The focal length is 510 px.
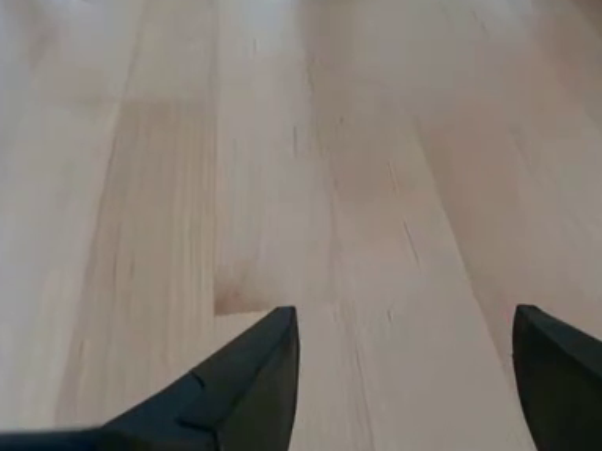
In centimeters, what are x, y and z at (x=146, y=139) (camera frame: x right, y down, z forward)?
(-6.9, -3.9, 24.5)

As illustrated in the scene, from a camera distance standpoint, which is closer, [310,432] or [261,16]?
[310,432]

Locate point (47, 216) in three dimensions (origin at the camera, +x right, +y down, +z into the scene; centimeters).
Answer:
(-9.9, -0.3, 21.5)

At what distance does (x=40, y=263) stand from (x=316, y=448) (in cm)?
12.3

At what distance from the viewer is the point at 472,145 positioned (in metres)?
0.236

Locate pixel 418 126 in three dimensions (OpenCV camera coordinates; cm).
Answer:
(5.8, -4.8, 24.7)

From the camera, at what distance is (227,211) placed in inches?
8.38

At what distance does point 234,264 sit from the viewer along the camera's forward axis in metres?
0.195

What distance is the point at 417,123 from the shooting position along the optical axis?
0.248 m

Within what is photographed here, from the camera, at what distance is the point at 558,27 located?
1.012 feet

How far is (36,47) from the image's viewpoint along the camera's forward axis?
11.75 inches

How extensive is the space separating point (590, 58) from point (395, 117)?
134mm

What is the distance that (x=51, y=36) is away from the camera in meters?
0.306

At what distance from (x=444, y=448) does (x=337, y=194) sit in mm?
111

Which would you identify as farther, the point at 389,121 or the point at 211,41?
the point at 211,41

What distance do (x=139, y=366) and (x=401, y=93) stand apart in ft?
0.597

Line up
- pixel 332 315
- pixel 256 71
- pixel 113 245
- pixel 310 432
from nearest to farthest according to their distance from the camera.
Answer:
pixel 310 432, pixel 332 315, pixel 113 245, pixel 256 71

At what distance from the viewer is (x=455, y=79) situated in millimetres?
273

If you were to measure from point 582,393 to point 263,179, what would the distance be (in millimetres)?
169

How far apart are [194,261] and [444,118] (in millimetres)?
140

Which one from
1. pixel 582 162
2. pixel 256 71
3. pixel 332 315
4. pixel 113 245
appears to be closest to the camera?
pixel 332 315

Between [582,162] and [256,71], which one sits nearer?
[582,162]

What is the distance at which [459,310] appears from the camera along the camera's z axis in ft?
0.582
